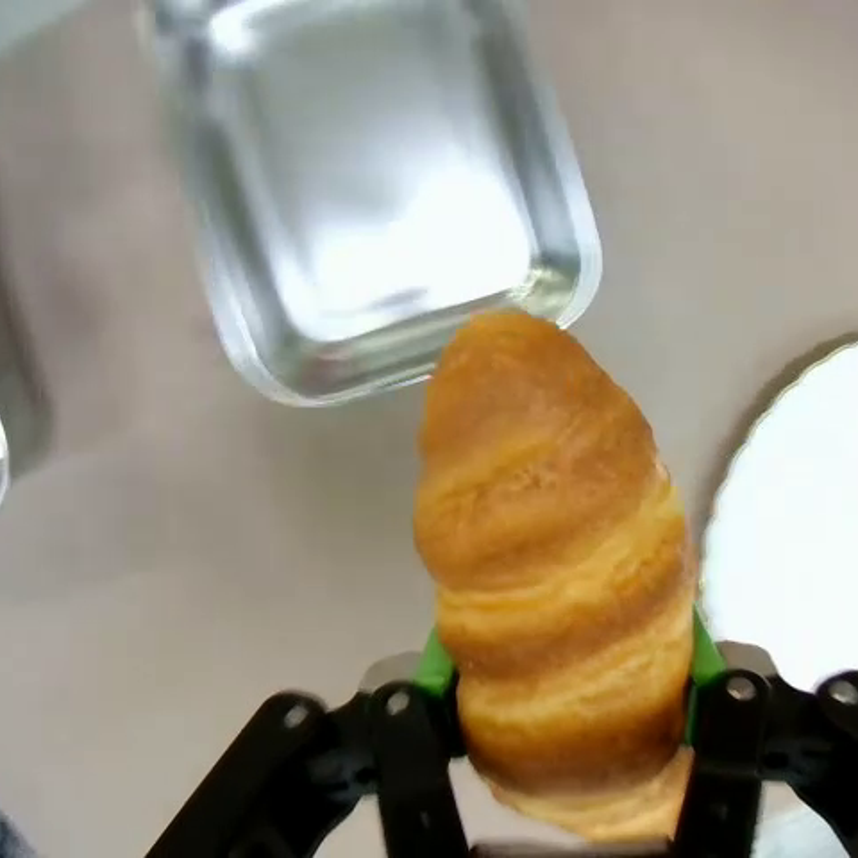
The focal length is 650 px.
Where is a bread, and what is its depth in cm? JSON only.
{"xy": [553, 540], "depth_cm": 10.0}
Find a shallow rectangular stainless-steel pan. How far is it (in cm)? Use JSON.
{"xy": [381, 177], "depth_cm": 24.4}
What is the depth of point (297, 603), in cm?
28.6
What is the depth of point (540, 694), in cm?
10.0
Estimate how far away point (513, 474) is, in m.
0.10
